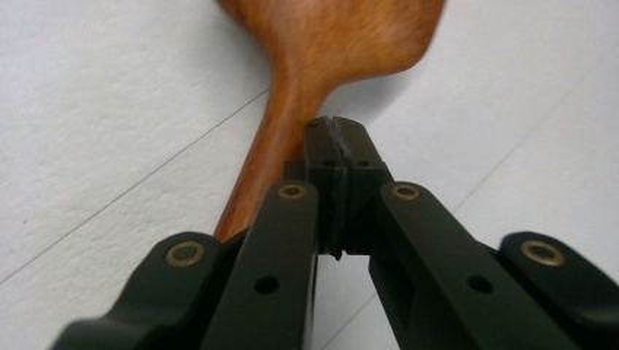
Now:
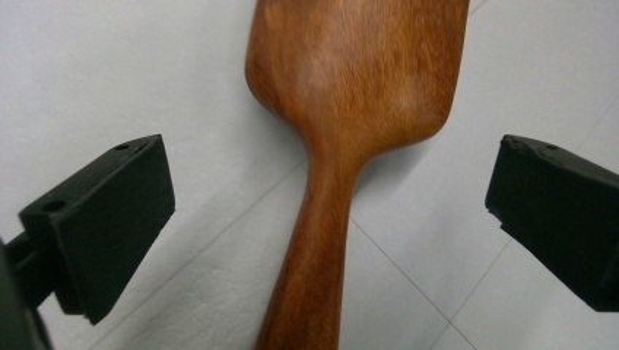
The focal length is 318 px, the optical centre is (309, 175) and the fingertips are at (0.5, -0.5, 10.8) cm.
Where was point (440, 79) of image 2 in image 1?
[424, 2]
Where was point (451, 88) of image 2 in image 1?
[436, 15]
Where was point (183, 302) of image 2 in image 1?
[128, 225]
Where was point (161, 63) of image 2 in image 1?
out of view
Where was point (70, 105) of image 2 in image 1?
out of view
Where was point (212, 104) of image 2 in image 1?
[171, 12]
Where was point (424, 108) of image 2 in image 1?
[402, 34]
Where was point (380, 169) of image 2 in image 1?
[351, 105]
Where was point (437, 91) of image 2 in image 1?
[419, 15]
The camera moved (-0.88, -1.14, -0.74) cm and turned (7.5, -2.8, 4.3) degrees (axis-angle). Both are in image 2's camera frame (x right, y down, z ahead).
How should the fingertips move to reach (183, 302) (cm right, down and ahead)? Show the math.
Match in image 1: (128, 225)
Lens distortion: small
With the camera's turn undone = (128, 225) rotated by (-7.5, 2.8, -4.3) degrees = (148, 280)
Shift in x = 148 - 183 = -35 px
Pixels from centre = 148 - 309 = -161 px
Depth = (focal length * move right - pixels from centre * move ahead) / shift = (318 * (-0.88) - (-161) * (-0.74)) / (-35) = (-279.84 - 119.14) / (-35) = -398.98 / (-35) = 11.4 cm
Right of the camera = (x - centre x) * depth / focal length = (183 - 309) * 11.4 / 318 = -4.5 cm
Down from the camera = (y - centre y) * depth / focal length = (302 - 175) * 11.4 / 318 = 4.6 cm
From the fingertips = (right, down, depth) - fingertips = (-4.5, 4.6, 11.4) - (0.5, -0.5, 10.8) = (-5.0, 5.1, 0.6) cm
Between the fingers? no
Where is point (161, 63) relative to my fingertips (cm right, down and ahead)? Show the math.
Match in image 1: out of view, so can't triangulate
Depth by eye ~ 14.2 cm
Right of the camera = (x - centre x) * depth / focal length = (161 - 309) * 14.2 / 318 = -6.6 cm
Down from the camera = (y - centre y) * depth / focal length = (63 - 175) * 14.2 / 318 = -5.0 cm
From the fingertips = (right, down, depth) - fingertips = (-6.6, -5.0, 14.2) - (0.5, -0.5, 10.8) = (-7.1, -4.5, 3.4) cm
Between the fingers? no
